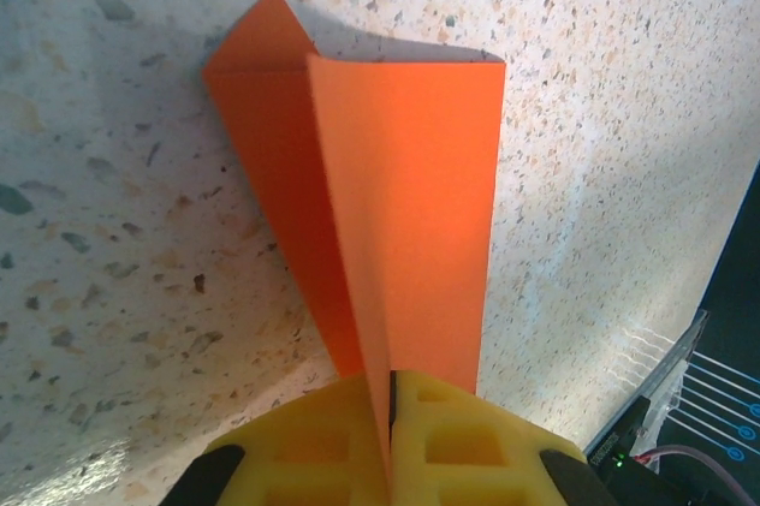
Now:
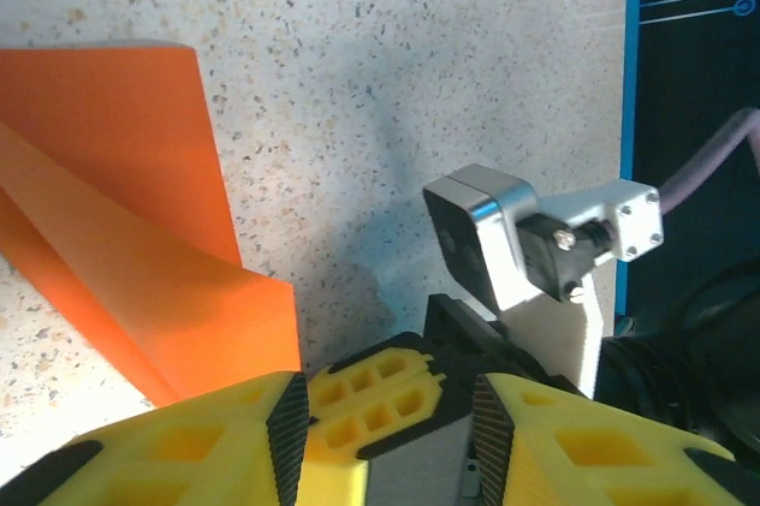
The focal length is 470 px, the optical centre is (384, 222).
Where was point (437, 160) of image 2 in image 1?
[660, 119]
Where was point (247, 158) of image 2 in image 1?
[545, 82]
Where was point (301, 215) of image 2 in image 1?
[558, 159]
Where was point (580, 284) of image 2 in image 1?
moved
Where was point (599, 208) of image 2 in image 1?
moved
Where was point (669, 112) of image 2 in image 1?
out of view
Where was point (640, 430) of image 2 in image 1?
on the gripper
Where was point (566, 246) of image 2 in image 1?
moved
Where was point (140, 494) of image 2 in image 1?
on the gripper
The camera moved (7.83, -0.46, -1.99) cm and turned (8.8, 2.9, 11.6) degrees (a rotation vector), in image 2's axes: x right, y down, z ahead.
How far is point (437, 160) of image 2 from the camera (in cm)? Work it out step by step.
In image 1: (660, 119)
Lens distortion: small
Without the rotation = (660, 119) rotated by (-8.8, -2.9, -11.6) degrees = (604, 146)
Parallax in x = 604 − 437 = 167 px
Pixels from centre = 604 − 384 = 220 px
Depth = (focal length × move right − pixels from centre × move ahead) / parallax = (470 × 7.83 − 220 × (-1.99)) / 167 = (3680.1 − (-437.8)) / 167 = 4117.9 / 167 = 24.7 cm
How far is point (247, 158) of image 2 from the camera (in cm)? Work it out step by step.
In image 1: (545, 82)
Lens distortion: small
Without the rotation = (545, 82) rotated by (-8.8, -2.9, -11.6) degrees = (491, 133)
Parallax in x = 491 − 247 = 244 px
Pixels from centre = 491 − 384 = 107 px
Depth = (focal length × move right − pixels from centre × move ahead) / parallax = (470 × 7.83 − 107 × (-1.99)) / 244 = (3680.1 − (-212.93)) / 244 = 3893.03 / 244 = 16.0 cm
